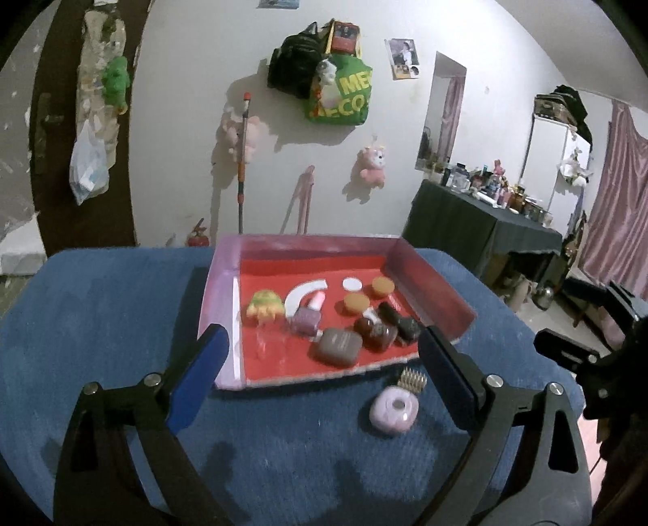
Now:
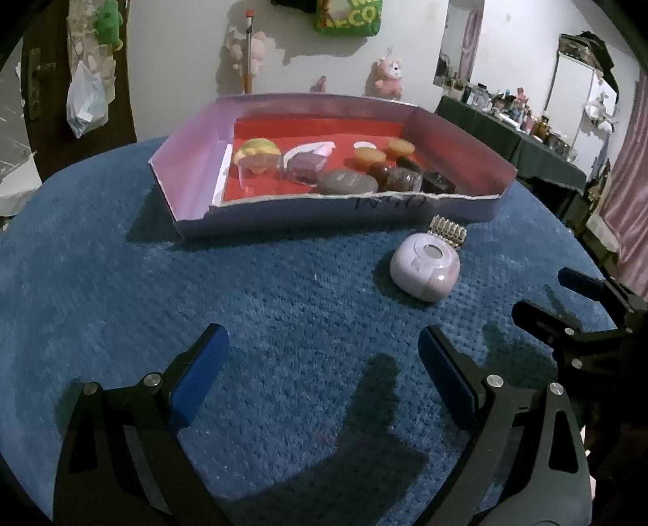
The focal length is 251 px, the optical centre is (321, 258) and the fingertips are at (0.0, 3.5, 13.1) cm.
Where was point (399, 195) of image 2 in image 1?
[377, 367]
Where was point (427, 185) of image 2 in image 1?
[402, 333]
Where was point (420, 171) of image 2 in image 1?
[397, 321]
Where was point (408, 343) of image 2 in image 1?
[380, 461]
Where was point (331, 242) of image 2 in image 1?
[328, 394]
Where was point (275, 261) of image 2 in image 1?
[291, 412]
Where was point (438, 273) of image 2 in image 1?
[400, 420]
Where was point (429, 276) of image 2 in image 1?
[394, 423]
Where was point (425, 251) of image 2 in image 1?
[393, 405]
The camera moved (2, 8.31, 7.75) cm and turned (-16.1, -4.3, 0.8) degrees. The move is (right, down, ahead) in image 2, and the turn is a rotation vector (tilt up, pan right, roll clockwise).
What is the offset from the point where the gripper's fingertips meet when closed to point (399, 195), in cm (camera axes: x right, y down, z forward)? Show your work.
Match in image 1: (377, 367)
Lens distortion: too large to triangulate
Depth by eye ≈ 16.6 cm
Right of the camera ≈ 5.4 cm
Down from the camera ≈ -4.4 cm
From the fingertips = (right, down, depth) - fingertips = (5.4, -4.4, 16.6) - (0.0, 3.5, 13.1) = (5.4, -7.9, 3.5) cm
Between the fingers? no
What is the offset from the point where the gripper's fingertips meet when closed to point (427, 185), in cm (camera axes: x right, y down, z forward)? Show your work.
Match in image 1: (402, 333)
Lens distortion: too large to triangulate
Depth by eye ≈ 23.5 cm
Right of the camera ≈ 10.9 cm
Down from the camera ≈ -7.5 cm
From the fingertips = (right, down, depth) - fingertips = (10.9, -7.5, 23.5) - (0.0, 3.5, 13.1) = (10.9, -11.0, 10.4) cm
Between the fingers? no
